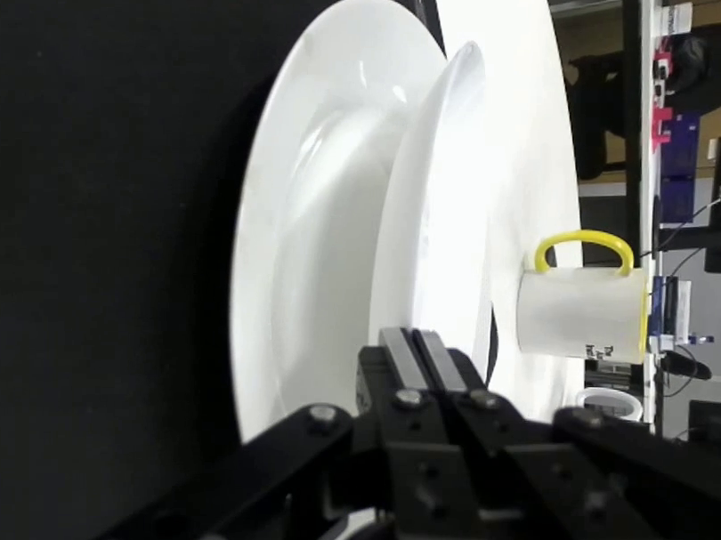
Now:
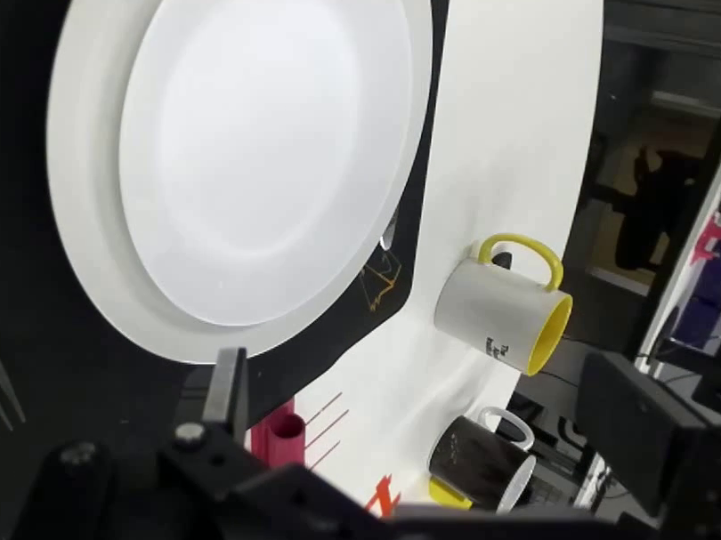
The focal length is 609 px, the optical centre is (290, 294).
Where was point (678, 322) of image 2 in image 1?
[661, 207]
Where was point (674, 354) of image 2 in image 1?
[673, 240]
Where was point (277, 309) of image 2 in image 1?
hidden
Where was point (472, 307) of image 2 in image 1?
[548, 319]
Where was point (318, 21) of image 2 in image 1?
[370, 152]
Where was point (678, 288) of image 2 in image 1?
[652, 179]
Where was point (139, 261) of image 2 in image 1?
hidden
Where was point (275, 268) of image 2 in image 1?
hidden
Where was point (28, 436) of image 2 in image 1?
out of view
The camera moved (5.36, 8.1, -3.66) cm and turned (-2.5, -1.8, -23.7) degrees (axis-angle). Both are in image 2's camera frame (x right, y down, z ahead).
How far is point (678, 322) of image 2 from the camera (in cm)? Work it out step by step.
In image 1: (661, 207)
Lens distortion: small
Without the rotation = (661, 207) rotated by (2.5, 1.8, 23.7) degrees = (697, 343)
Disparity in y = 343 − 322 = 21 px
Pixels from centre = 343 − 294 = 49 px
Depth = (focal length × move down − pixels from centre × move ahead) ÷ disparity = (609 × 8.1 − 49 × (-3.66)) ÷ 21 = (4932.9 − (-179.34)) ÷ 21 = 5112.24 ÷ 21 = 243.4 cm
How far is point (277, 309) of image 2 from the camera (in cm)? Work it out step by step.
In image 1: hidden, so can't triangulate
Estimated depth ≈ 34.8 cm
